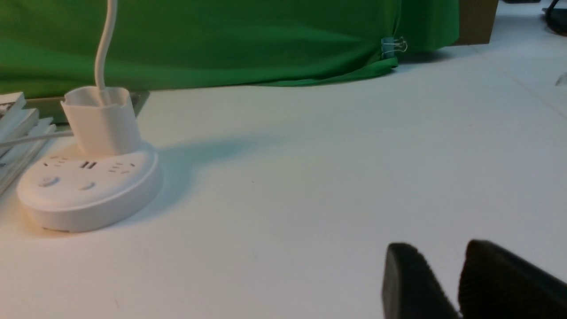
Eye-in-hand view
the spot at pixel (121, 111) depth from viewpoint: 39.8 cm
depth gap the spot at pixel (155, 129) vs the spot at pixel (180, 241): 16.9 cm
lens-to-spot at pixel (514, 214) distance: 35.5 cm
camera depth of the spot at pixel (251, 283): 30.8 cm
